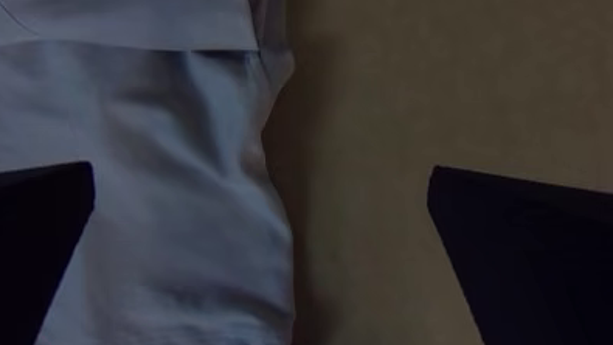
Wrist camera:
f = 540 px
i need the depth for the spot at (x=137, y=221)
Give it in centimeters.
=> The spot at (x=137, y=221) sits about 32.6 cm away.
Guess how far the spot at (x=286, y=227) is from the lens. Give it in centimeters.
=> Roughly 32.0 cm.
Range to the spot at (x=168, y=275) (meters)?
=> 0.321 m, roughly.
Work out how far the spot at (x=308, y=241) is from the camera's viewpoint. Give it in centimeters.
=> Around 32.4 cm.
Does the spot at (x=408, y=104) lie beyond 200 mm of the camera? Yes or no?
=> Yes.
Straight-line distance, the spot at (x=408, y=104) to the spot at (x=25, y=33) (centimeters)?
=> Estimated: 26.2 cm.
